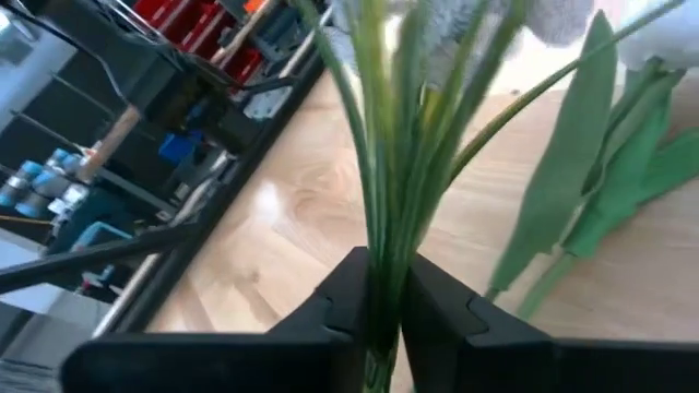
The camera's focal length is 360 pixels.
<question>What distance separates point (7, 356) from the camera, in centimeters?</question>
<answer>~397.0 centimeters</answer>
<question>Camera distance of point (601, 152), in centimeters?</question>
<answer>~13.5 centimeters</answer>
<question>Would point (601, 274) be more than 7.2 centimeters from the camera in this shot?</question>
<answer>yes</answer>
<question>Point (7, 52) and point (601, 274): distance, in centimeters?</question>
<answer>~479.1 centimeters</answer>
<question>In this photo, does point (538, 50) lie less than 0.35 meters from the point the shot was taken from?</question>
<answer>yes</answer>
